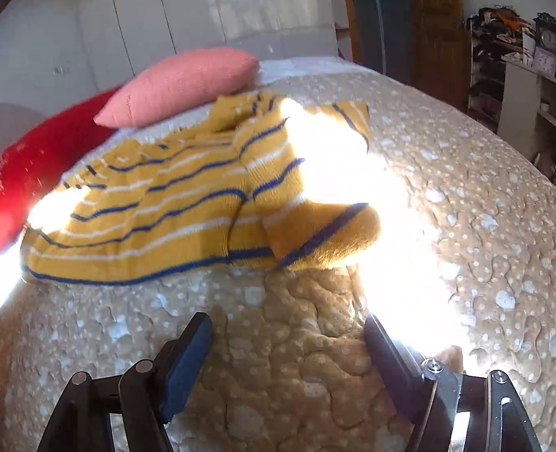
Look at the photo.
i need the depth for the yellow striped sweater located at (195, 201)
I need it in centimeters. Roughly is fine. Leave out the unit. 15
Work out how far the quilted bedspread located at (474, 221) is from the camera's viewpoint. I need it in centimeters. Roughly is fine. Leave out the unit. 13
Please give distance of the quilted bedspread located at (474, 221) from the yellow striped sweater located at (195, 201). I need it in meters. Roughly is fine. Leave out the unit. 0.19
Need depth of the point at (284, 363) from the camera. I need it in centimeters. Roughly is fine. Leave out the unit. 10
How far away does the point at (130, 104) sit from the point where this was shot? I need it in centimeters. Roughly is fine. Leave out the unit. 47
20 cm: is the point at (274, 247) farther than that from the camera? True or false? false
